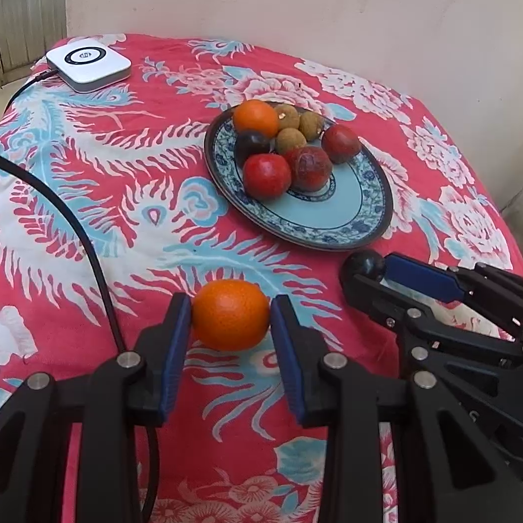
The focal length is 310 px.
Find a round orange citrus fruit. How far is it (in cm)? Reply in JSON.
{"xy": [231, 314], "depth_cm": 11.5}
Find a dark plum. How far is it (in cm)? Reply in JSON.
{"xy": [363, 264], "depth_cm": 16.2}
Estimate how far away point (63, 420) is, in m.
0.061
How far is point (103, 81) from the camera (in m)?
0.231
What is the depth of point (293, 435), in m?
0.119
